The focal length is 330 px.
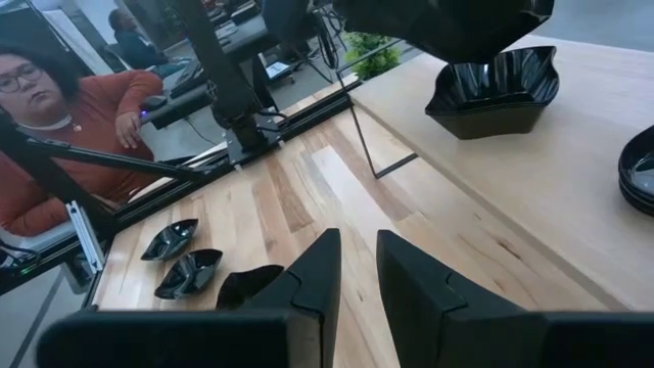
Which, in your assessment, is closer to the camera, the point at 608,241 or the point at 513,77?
the point at 608,241

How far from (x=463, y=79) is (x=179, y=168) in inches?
23.89

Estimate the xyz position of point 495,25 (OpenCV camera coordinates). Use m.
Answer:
(0.115, -0.109, 0.217)

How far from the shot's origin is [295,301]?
0.061 meters

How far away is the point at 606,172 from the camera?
7.85 inches

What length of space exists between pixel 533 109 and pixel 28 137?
27.67 inches

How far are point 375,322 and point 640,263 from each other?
241 mm

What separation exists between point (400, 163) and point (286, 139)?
0.322 m

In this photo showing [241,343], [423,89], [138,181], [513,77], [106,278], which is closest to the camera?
[241,343]

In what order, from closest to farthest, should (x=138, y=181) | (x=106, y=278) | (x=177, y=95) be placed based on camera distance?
1. (x=106, y=278)
2. (x=138, y=181)
3. (x=177, y=95)

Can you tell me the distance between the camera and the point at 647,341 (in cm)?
3.5

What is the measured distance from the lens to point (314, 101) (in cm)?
86.0

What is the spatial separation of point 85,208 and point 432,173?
25.80 inches

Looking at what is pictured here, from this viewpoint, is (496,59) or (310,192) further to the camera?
(310,192)

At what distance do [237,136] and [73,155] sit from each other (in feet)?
0.986

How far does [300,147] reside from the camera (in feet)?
2.359

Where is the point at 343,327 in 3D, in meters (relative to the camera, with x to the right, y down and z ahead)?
(0.024, 0.151, 0.361)

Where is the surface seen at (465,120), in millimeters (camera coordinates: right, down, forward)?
(111, -54, 254)

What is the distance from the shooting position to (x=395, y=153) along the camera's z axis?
1.838ft

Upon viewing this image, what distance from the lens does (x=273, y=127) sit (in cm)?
76.8

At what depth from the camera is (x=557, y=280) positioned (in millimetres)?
306

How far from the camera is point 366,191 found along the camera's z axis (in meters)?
0.519

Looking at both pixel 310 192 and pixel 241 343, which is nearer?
pixel 241 343
